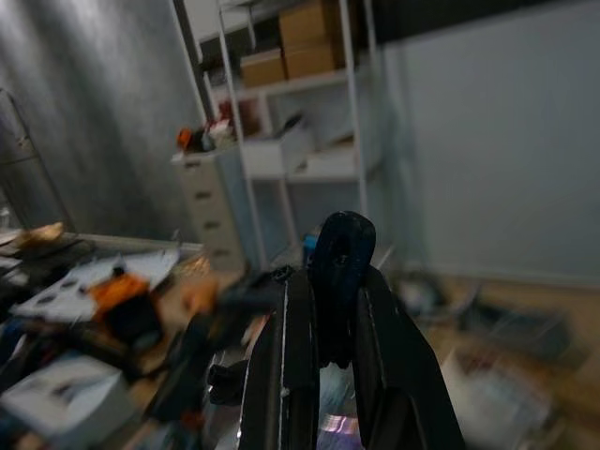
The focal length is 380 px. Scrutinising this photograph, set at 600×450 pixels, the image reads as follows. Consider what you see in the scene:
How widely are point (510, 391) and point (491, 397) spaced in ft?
0.06

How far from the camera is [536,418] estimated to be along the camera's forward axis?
28.7cm

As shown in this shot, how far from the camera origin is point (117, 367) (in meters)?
0.43

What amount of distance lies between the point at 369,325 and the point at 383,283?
1.4 centimetres

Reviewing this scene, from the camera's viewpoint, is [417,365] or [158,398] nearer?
[417,365]

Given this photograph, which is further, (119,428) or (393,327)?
(119,428)

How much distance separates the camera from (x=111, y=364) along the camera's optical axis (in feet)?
1.43

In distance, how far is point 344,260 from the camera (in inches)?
3.44

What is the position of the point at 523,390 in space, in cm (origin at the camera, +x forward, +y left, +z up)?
(30.6, -18.1, -13.8)

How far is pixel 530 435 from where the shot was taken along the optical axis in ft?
0.89

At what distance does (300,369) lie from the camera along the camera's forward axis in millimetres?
67

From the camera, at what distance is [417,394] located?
0.06 metres

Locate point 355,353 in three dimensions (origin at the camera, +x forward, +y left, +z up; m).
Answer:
(0.083, -0.012, -0.029)

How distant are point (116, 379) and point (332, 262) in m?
0.41

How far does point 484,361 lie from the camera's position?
344 millimetres

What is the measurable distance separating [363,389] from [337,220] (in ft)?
0.12

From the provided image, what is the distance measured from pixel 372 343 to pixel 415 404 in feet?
0.04

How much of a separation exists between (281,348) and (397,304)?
27 millimetres

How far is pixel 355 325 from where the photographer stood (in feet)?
0.28

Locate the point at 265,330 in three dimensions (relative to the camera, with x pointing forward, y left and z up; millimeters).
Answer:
(79, 7, -23)

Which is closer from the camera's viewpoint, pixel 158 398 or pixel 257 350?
pixel 257 350
